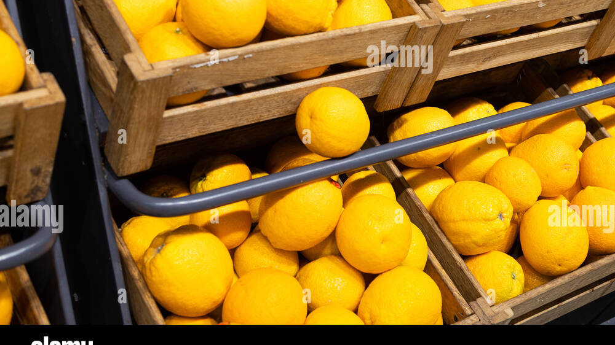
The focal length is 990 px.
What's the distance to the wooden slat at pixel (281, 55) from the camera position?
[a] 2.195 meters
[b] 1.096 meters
[b]

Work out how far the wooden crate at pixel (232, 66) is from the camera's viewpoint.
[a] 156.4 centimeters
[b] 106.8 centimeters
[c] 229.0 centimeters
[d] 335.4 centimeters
[b]

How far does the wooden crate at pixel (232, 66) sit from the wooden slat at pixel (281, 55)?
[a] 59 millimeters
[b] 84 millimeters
[a]

